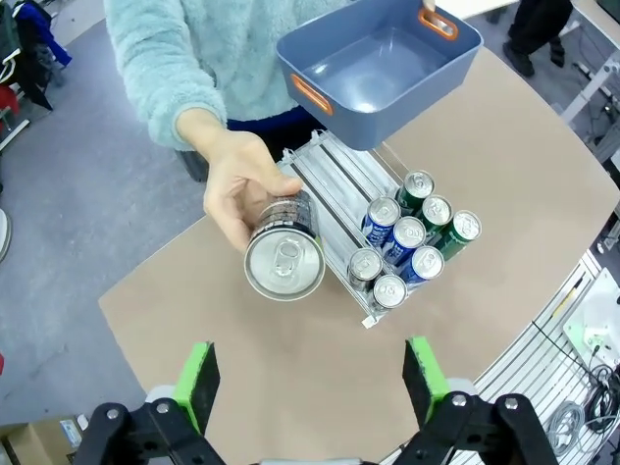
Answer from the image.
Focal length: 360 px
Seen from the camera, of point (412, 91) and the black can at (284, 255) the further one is point (412, 91).
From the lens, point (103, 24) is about 2.288 m away.
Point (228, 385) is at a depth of 0.612 m.
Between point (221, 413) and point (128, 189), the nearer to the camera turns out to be point (221, 413).
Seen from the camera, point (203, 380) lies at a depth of 0.121 m.
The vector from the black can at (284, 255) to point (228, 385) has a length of 0.497 m.
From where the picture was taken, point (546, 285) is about 0.631 m away.
